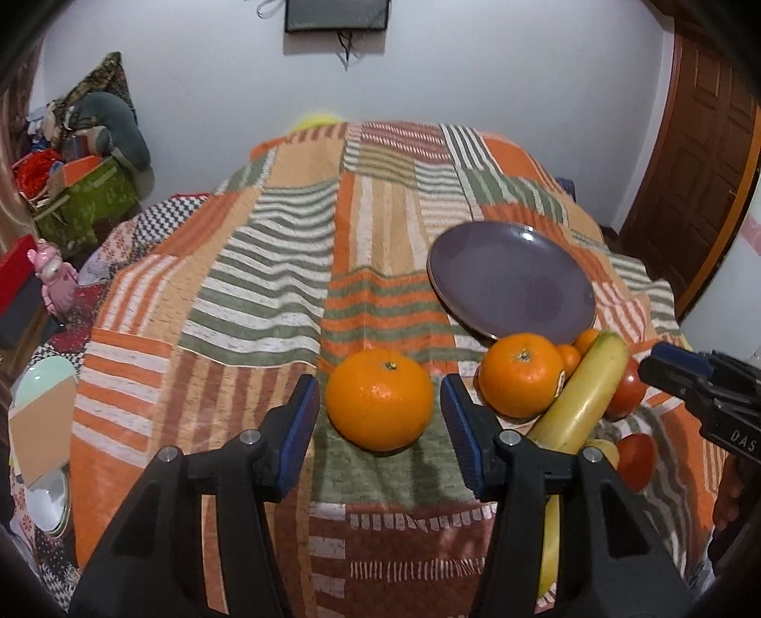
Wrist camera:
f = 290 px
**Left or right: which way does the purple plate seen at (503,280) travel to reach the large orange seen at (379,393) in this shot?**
Left

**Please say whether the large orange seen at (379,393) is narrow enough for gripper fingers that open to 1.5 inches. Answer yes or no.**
No

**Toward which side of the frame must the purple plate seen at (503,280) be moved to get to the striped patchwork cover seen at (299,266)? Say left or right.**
Left

